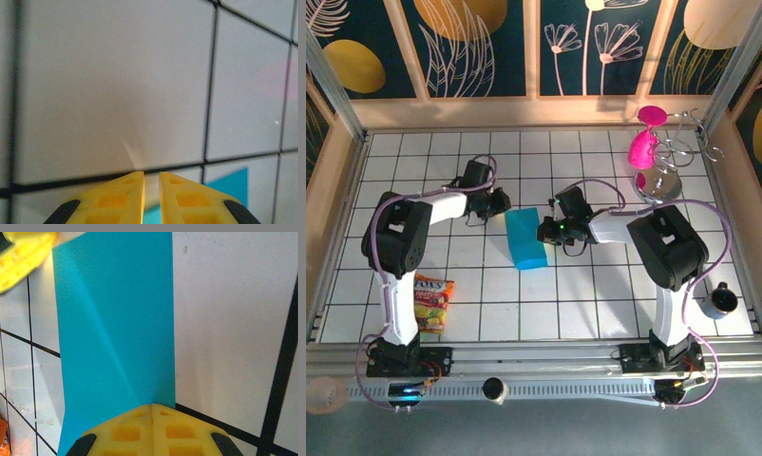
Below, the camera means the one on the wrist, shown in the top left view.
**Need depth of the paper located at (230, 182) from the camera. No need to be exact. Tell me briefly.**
Around 0.13 m.

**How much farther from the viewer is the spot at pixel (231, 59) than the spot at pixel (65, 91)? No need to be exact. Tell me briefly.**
Roughly 0.05 m farther from the camera.

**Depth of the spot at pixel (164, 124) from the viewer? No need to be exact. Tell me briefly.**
0.10 m, roughly.

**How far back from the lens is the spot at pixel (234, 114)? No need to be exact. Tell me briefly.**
Somewhere near 0.13 m.

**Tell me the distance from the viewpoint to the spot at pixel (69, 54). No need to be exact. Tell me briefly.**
0.07 m or so.

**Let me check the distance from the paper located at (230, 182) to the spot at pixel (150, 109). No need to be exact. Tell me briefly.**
Close to 0.09 m.

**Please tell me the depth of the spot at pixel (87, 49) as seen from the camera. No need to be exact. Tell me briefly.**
Its depth is about 0.08 m.

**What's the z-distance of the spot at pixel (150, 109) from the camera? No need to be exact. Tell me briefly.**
0.09 m, roughly.

